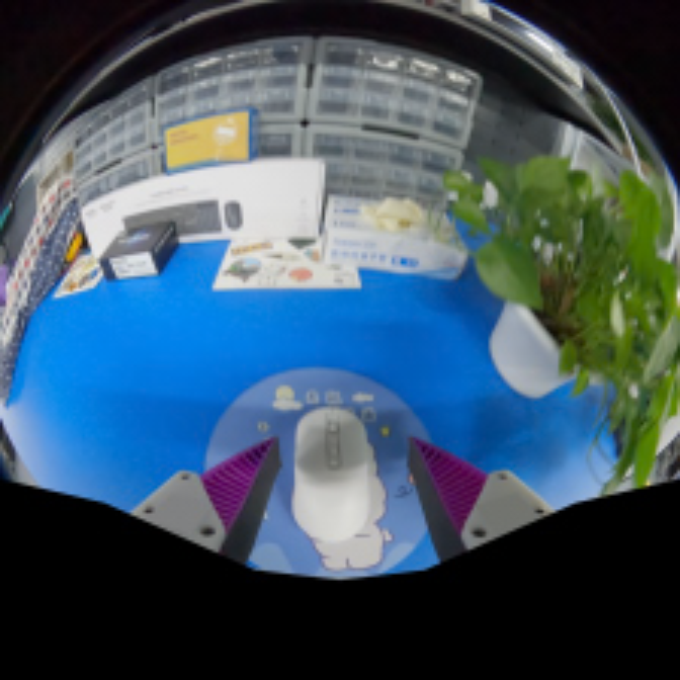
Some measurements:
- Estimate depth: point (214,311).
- Around 0.313m.
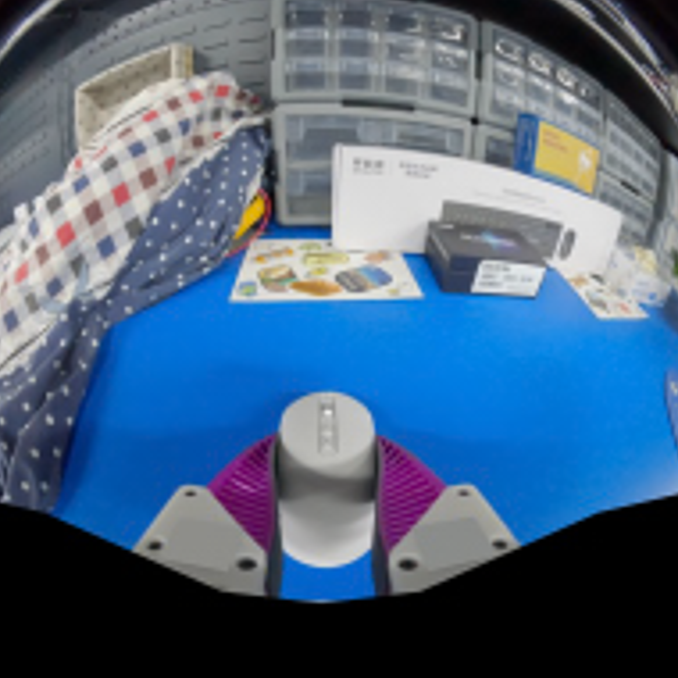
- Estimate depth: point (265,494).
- Around 0.097m.
